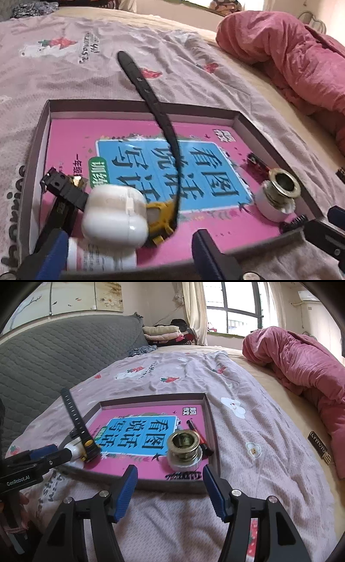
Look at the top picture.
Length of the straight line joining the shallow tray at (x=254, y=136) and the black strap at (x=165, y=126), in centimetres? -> around 25.5 cm
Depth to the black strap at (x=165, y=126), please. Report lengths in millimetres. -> around 131 mm
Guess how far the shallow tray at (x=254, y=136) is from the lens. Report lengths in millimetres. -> around 348 mm
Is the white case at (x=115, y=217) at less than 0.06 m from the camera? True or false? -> false
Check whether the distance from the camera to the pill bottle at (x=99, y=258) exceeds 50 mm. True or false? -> true
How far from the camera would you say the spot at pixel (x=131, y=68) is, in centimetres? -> around 12.0 cm
